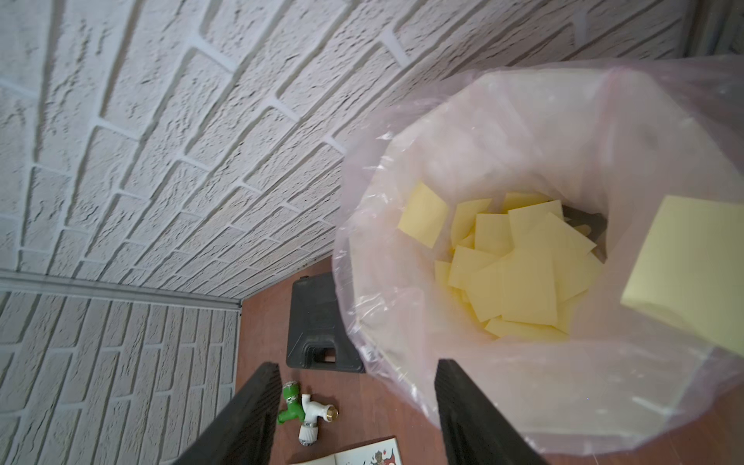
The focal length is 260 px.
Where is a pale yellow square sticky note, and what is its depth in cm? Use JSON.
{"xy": [494, 243], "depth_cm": 31.5}
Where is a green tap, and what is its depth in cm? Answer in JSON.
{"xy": [290, 391], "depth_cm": 63.8}
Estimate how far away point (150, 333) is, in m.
0.784
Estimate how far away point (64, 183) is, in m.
0.403
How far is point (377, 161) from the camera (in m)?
0.240
